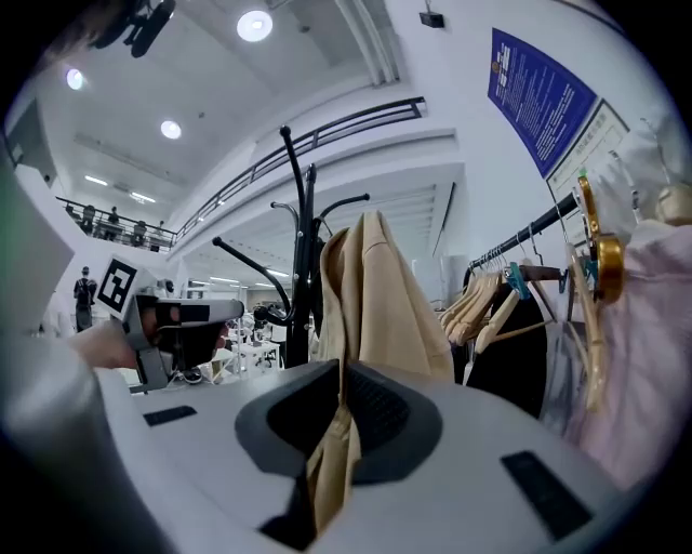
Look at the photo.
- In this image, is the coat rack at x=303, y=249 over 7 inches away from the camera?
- yep
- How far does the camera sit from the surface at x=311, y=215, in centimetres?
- 35.6 centimetres
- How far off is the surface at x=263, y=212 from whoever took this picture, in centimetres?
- 173.6 centimetres
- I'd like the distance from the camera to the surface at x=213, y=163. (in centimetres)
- 265.8 centimetres
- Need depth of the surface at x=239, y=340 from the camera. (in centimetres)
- 266.2 centimetres
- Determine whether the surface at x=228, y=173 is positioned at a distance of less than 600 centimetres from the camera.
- yep
